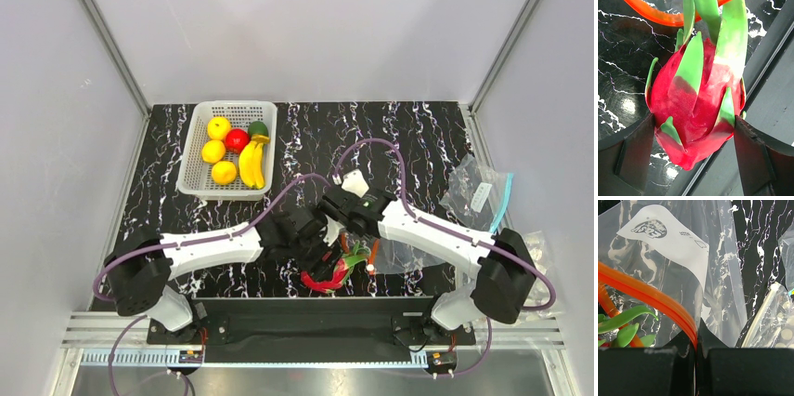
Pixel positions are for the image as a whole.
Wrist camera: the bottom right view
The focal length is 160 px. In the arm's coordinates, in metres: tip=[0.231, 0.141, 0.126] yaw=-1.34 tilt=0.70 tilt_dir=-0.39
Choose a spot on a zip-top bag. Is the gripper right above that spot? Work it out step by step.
Zip-top bag: at (720, 261)
Where the gripper would land: (663, 291)
Gap right in the picture ≈ 0.108 m
Gap up in the picture ≈ 0.040 m
Picture right, in the arm's axes = (cos(yaw), sin(yaw)) = (cos(-1.34), sin(-1.34)) = (0.229, -0.973)
Picture up, in the arm's axes = (-sin(yaw), cos(yaw)) = (0.973, 0.229)
Move = gap right · picture right + gap up · picture up = 0.108 · (0.229, -0.973) + 0.040 · (0.973, 0.229) = (0.064, -0.096) m
New position = tip + move = (0.231, 0.141) + (0.064, -0.096) = (0.295, 0.045) m
Length of the move = √(0.064² + (-0.096)²) = 0.115 m
Lined up (within 0.02 m)? 0.115 ≥ 0.02, so no
